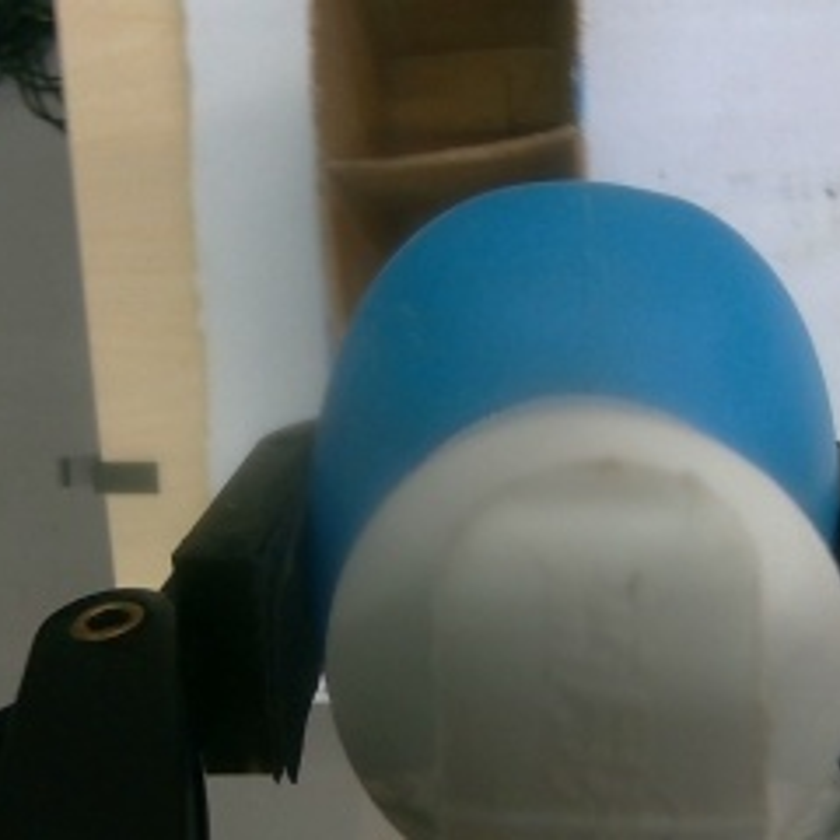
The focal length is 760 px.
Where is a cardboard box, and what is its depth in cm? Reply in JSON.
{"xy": [446, 75], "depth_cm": 42.4}
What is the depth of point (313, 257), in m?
0.450
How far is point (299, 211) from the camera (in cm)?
44.9
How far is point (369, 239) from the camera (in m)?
0.286
